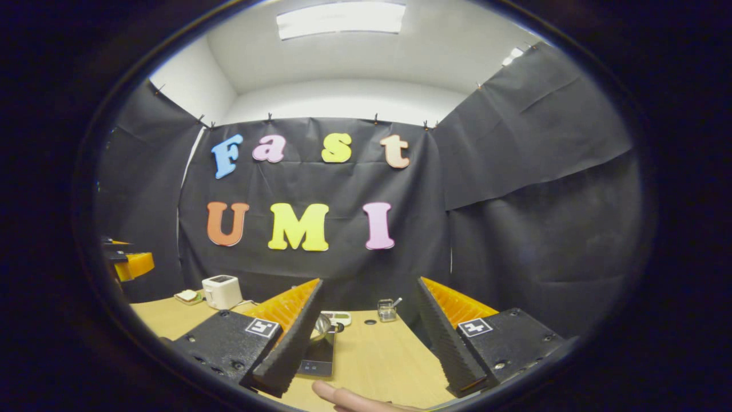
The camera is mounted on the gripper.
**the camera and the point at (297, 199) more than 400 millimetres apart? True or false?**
True

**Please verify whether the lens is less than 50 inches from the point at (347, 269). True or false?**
True

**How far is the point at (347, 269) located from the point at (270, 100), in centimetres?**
293.6 centimetres

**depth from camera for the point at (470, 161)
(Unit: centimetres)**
89.4 centimetres

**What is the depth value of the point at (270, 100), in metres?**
2.072 metres

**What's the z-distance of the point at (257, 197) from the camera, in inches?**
40.2 inches

